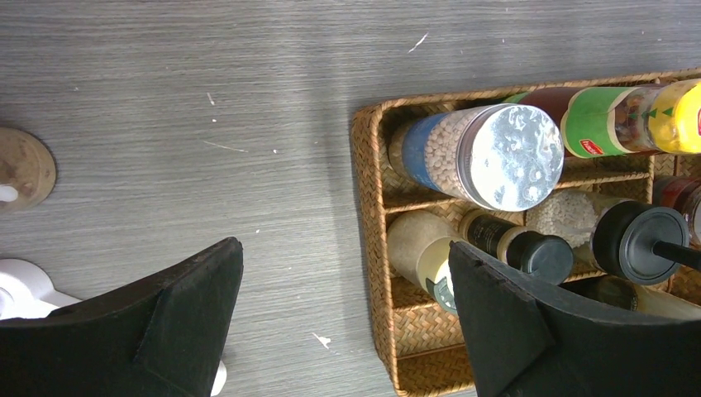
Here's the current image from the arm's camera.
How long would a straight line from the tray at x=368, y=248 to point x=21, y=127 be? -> 0.293 m
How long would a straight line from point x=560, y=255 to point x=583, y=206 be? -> 0.078 m
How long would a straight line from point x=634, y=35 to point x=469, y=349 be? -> 0.398 m
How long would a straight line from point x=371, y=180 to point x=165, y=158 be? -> 0.174 m
